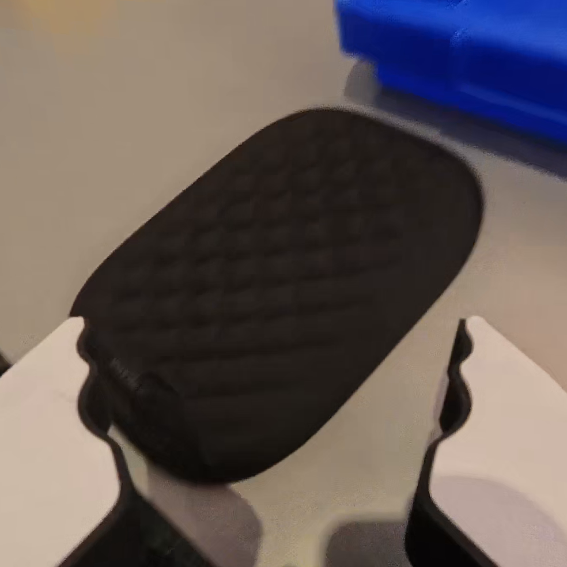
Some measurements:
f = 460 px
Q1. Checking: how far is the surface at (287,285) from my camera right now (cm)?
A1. 18.8 centimeters.

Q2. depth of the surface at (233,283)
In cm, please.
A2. 19.4 centimeters.

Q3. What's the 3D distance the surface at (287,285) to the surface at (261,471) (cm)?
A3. 7.3 centimeters.

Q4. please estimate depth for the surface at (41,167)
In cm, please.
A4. 29.5 centimeters.

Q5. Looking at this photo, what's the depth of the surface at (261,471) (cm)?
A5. 15.8 centimeters.

